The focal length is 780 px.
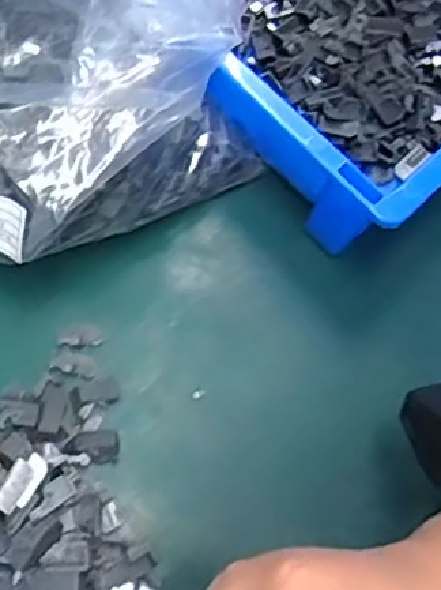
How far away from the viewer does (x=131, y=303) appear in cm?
40.5

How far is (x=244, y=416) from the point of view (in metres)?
0.396

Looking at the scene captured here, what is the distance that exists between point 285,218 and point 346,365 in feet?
0.273

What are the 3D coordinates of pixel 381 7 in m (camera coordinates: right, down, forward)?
(0.098, -0.173, 0.462)

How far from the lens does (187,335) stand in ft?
1.320

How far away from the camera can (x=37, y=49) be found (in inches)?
13.29

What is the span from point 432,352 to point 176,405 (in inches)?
5.31

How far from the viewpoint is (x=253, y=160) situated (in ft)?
1.422

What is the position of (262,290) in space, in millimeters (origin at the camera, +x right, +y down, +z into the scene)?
(21, -4, 419)

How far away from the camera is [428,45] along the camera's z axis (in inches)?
18.02

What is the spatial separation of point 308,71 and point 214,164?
0.079m

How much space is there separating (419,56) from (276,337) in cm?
18.8

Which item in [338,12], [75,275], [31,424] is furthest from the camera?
[338,12]

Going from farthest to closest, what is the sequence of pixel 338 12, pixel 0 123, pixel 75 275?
pixel 338 12, pixel 75 275, pixel 0 123

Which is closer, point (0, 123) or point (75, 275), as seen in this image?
point (0, 123)

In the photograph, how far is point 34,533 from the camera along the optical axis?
1.124ft

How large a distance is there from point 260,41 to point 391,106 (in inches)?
3.32

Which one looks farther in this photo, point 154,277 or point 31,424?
point 154,277

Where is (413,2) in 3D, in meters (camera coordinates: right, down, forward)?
(0.118, -0.178, 0.466)

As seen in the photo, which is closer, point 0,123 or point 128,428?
point 0,123

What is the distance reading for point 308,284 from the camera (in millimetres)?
428

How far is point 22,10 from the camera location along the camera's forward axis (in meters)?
0.342

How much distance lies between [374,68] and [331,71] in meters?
0.025
